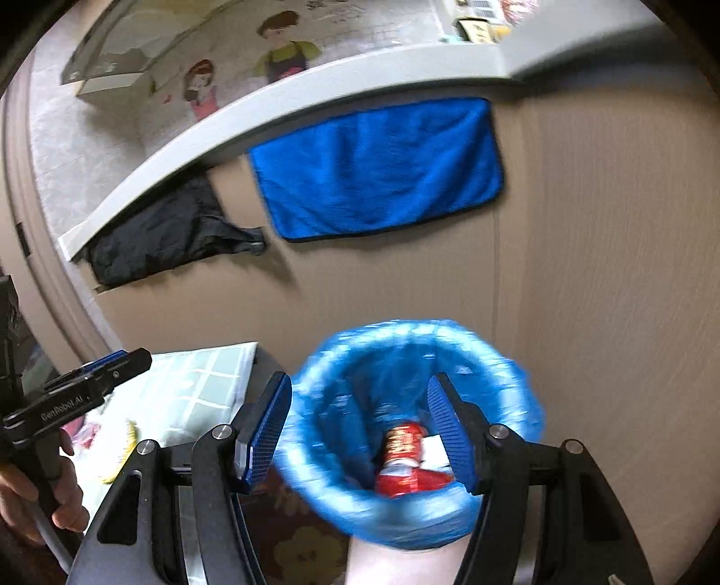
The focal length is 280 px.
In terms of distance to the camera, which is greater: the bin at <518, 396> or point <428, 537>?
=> bin at <518, 396>
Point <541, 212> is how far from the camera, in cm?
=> 28.8
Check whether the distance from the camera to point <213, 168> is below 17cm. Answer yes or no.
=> No
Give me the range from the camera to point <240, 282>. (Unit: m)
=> 0.506
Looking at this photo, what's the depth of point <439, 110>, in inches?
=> 10.9
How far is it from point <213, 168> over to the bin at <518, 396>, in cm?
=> 52.5
